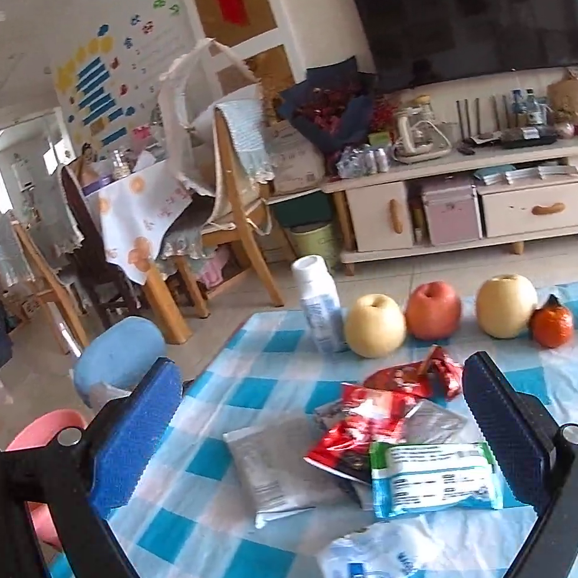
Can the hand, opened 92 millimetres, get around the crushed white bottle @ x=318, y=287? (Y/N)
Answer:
Y
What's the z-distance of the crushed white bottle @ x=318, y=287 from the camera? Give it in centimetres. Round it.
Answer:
45 centimetres
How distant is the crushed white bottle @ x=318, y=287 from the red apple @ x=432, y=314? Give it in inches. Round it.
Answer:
6 inches
